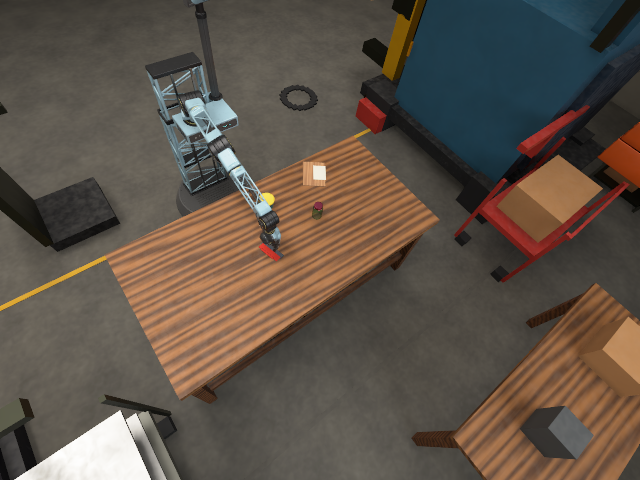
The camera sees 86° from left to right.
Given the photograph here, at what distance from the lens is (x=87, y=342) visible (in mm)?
2448

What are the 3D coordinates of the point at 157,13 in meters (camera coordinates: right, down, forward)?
(-2.183, -3.043, 4.581)

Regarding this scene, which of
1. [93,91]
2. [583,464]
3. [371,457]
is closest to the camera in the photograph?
[583,464]

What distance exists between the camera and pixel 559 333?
2.09m

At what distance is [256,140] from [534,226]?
270.1 centimetres

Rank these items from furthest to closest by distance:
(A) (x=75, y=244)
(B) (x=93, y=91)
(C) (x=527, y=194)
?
1. (B) (x=93, y=91)
2. (A) (x=75, y=244)
3. (C) (x=527, y=194)

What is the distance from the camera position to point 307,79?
4218 millimetres

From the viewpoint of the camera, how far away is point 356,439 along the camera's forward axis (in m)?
2.32

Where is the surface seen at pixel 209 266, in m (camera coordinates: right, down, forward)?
(-0.649, 0.156, 2.004)

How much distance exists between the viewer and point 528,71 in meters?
2.50

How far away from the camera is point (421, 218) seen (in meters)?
2.35

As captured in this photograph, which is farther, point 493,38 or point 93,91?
point 93,91

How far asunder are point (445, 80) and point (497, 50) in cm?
52.4

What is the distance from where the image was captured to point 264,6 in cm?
495.7

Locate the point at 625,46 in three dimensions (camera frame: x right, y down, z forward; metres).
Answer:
(2.026, -1.283, 2.261)

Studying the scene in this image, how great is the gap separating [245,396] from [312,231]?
1.25m

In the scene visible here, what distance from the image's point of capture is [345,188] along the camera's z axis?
94.86 inches

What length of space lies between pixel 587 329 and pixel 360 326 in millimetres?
1477

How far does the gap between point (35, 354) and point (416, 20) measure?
4268mm

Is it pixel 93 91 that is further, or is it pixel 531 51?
pixel 93 91

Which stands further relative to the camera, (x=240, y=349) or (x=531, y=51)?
(x=531, y=51)

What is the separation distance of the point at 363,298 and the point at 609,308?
5.399ft

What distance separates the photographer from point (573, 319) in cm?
215.2
